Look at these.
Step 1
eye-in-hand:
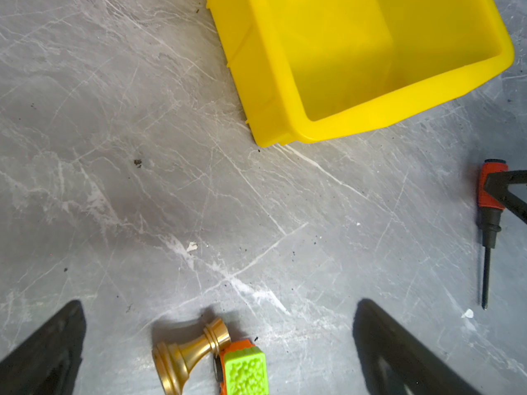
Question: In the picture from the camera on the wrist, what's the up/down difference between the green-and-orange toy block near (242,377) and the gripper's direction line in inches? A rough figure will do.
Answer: down by 4 inches

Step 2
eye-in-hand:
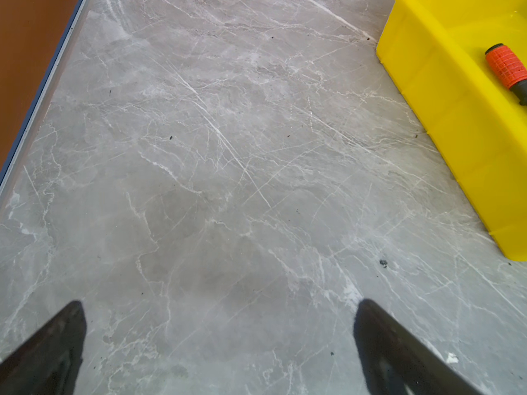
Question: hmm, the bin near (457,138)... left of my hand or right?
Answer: right

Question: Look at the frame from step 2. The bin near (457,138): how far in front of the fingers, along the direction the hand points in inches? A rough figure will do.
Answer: 6 inches

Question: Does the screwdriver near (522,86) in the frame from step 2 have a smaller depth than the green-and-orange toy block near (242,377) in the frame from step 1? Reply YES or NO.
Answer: NO

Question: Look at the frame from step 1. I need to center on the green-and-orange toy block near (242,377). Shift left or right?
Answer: right

